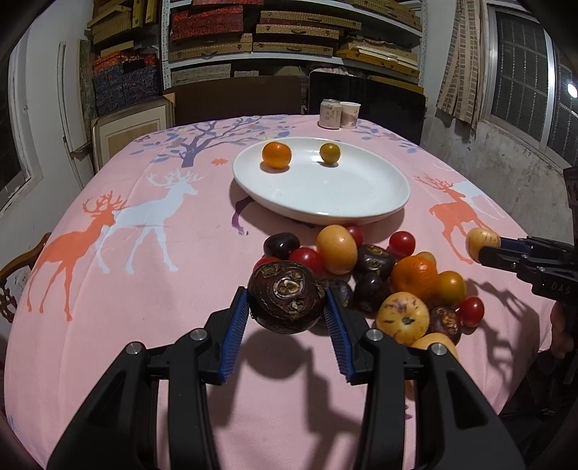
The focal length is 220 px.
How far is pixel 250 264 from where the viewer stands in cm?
20.9

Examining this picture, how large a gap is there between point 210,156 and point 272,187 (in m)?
0.20

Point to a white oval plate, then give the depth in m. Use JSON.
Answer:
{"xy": [325, 195], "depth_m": 0.297}

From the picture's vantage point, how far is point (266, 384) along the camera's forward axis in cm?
12.5

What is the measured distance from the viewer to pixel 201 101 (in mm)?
1150

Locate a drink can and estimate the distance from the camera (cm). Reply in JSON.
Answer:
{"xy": [330, 112], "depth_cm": 57.7}

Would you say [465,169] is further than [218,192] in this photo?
Yes

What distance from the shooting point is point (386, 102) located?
4.218ft

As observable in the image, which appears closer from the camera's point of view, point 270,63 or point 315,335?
point 315,335

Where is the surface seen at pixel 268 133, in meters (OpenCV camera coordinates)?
(-0.045, -0.277, 0.541)

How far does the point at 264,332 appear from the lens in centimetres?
15.7

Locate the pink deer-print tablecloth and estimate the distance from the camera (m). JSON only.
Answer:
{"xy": [144, 274], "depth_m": 0.185}

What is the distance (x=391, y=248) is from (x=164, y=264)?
0.773 feet

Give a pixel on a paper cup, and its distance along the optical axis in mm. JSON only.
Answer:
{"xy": [350, 115], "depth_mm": 598}

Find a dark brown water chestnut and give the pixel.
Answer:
(287, 296)

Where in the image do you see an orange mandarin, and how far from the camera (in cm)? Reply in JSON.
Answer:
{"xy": [276, 155], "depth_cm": 32.1}

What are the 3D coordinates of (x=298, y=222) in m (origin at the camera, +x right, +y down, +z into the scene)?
(0.015, -0.019, 0.260)

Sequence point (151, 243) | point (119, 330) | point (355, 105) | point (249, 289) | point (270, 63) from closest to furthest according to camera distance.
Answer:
point (249, 289) < point (119, 330) < point (151, 243) < point (355, 105) < point (270, 63)

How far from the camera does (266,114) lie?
1.30 m

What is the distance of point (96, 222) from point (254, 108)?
131.6cm

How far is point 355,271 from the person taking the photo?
0.650 feet

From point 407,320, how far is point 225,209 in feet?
0.77

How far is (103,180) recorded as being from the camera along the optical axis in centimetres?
33.0
